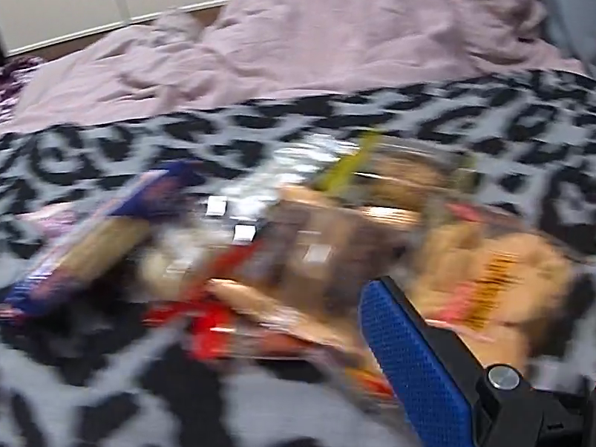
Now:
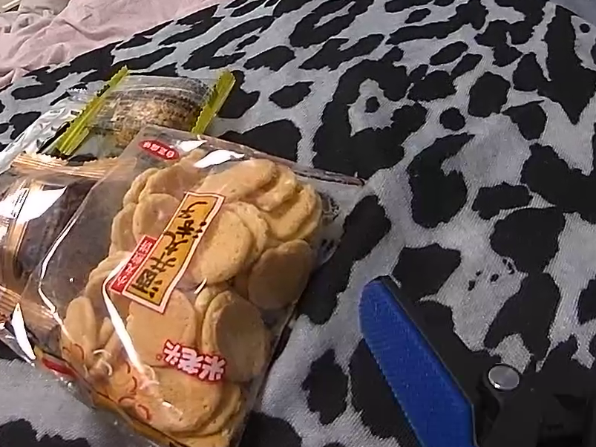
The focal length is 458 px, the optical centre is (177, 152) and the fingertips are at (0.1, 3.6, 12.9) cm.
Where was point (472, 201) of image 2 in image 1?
out of view
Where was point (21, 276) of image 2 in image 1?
[335, 304]
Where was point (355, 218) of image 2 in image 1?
[576, 288]
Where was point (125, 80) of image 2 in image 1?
[383, 139]
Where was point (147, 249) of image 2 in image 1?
[465, 292]
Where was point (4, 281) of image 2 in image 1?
[301, 306]
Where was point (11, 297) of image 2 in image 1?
[312, 322]
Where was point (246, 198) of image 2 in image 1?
[531, 262]
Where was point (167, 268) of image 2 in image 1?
[489, 308]
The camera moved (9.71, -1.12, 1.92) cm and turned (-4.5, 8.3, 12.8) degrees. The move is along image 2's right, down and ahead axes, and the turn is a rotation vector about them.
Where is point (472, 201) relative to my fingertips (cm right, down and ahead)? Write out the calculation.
Match in image 1: out of view, so can't triangulate
Depth by eye ~ 12.8 cm
Right of the camera ~ 9.8 cm
Down from the camera ~ 1.6 cm
From the fingertips = (right, down, depth) - fingertips = (9.8, 1.6, 12.8) - (0.1, 3.6, 12.9) = (9.7, -2.0, -0.1) cm
Would closing now pinch that exact spot? no
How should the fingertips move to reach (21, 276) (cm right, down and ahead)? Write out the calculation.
Match in image 1: (335, 304)
Lens distortion: too large to triangulate
Depth by eye ~ 15.1 cm
Right of the camera ~ -5.5 cm
Down from the camera ~ 4.4 cm
From the fingertips = (right, down, depth) - fingertips = (-5.5, 4.4, 15.1) - (0.1, 3.6, 12.9) = (-5.6, 0.8, 2.2) cm
Would closing now pinch that exact spot? no
